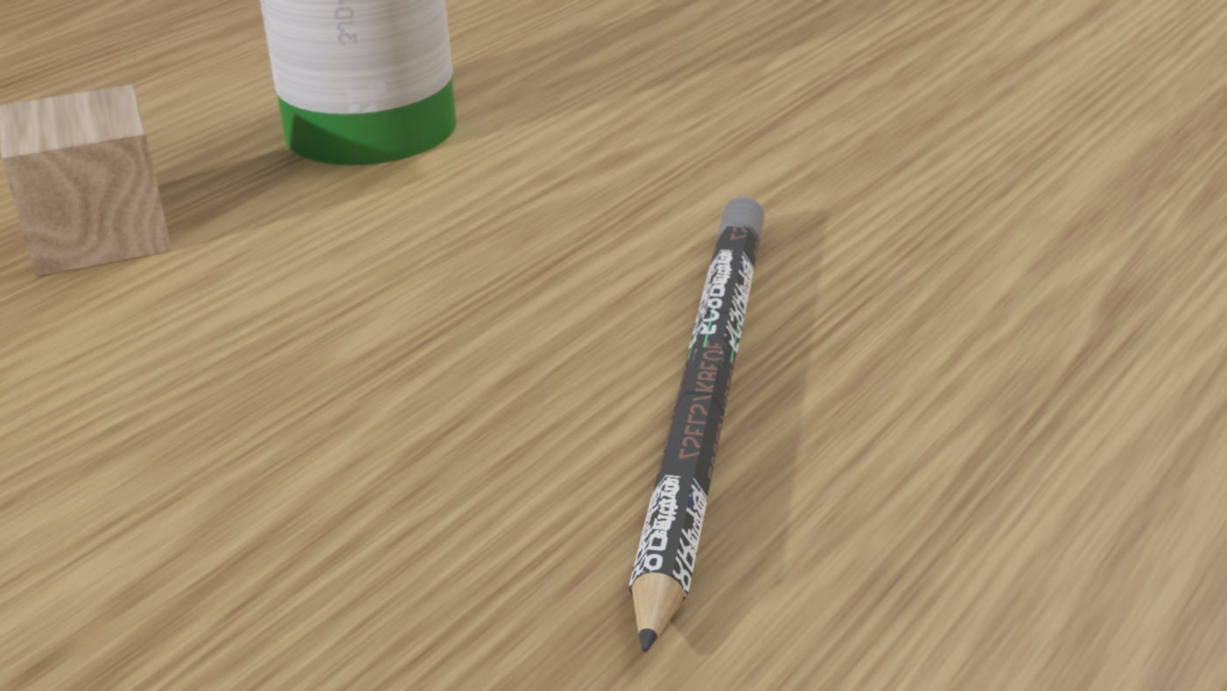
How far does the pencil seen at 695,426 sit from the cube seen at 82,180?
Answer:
16.0 centimetres
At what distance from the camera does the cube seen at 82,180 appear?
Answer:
33.2 centimetres
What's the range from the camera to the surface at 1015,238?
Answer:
34.1 centimetres
